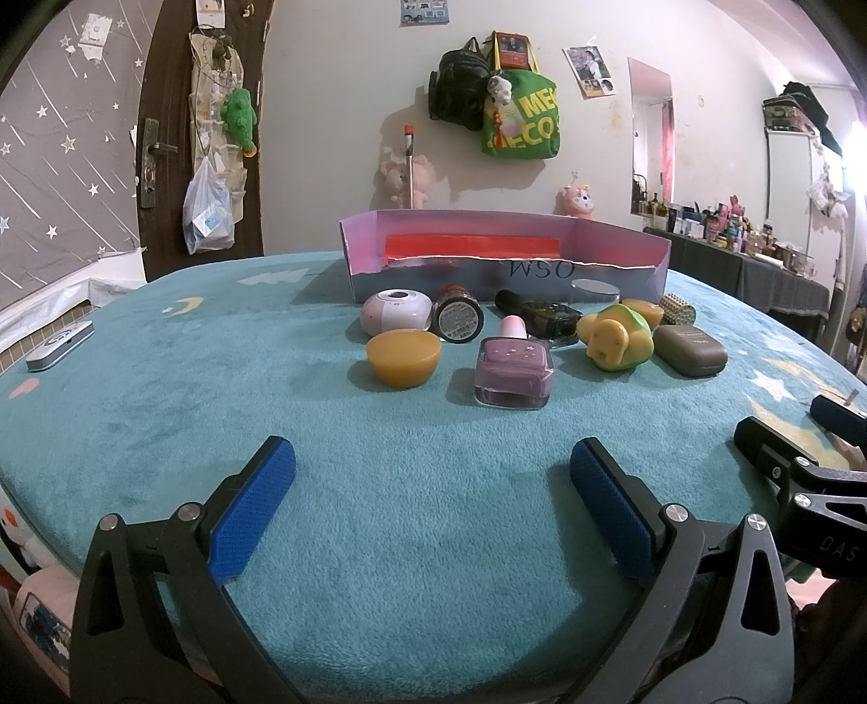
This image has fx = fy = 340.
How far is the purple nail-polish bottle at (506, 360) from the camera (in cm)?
15.0
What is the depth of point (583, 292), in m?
0.207
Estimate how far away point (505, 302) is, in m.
0.243
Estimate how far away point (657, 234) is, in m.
1.254
